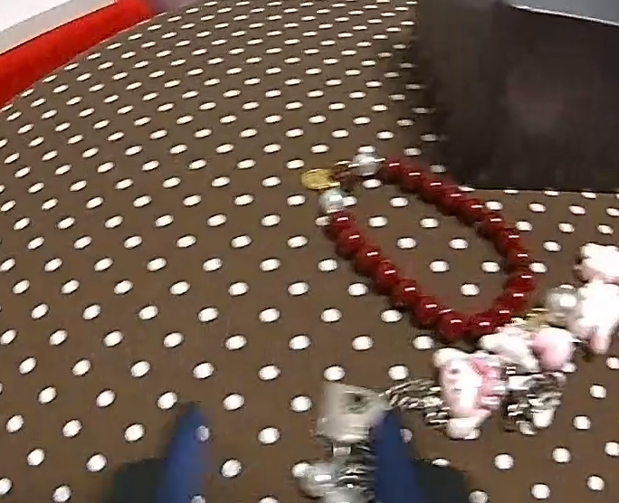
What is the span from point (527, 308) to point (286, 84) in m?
0.129

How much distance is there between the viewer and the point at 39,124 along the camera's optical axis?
199mm

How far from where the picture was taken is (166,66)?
0.226m

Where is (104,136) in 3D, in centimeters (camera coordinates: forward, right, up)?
(19.5, -7.6, 4.4)

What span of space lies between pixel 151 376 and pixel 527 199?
135 millimetres

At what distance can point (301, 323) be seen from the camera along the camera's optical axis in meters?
0.146

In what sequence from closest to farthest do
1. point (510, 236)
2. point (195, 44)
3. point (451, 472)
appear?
point (451, 472), point (510, 236), point (195, 44)

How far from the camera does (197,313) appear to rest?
0.147m

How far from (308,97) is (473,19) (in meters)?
0.081

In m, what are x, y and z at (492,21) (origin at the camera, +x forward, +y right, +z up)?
(0.139, 0.051, 0.064)

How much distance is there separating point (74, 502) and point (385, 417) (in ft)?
0.241

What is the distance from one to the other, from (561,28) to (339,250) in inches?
3.62

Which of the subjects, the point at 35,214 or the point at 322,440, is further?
the point at 35,214

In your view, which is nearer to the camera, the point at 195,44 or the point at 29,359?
the point at 29,359

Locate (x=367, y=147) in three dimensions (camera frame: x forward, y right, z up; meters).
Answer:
(0.193, 0.021, 0.037)

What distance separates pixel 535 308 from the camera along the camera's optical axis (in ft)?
0.485

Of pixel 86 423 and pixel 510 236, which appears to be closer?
pixel 86 423

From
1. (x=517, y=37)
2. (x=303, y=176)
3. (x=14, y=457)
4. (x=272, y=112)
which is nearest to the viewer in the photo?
(x=14, y=457)

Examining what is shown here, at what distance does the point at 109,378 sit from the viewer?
13.2 centimetres

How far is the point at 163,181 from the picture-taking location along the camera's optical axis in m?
0.180

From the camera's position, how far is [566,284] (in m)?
0.159

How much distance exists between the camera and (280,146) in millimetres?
193

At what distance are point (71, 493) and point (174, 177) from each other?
0.107 m
